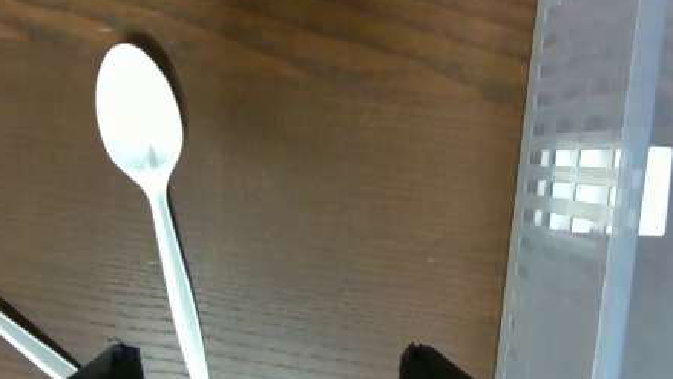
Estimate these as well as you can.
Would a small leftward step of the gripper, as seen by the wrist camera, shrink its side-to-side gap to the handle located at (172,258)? yes
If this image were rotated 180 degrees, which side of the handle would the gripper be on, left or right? left
